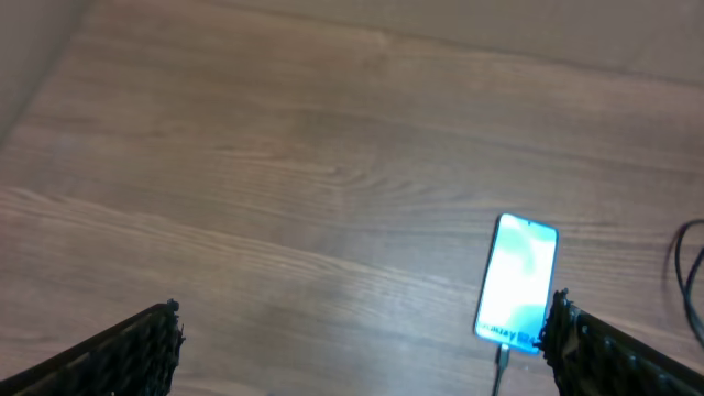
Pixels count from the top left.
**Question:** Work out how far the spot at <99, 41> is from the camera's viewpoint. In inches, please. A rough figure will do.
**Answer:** 23 inches

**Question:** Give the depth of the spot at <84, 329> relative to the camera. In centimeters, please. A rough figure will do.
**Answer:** 42 centimeters

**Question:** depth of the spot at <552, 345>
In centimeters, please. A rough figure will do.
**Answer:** 9 centimeters

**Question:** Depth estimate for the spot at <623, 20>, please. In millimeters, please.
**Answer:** 477 millimeters

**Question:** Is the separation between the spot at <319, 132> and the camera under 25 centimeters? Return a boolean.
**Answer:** False

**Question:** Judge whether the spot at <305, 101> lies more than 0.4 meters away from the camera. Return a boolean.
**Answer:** True

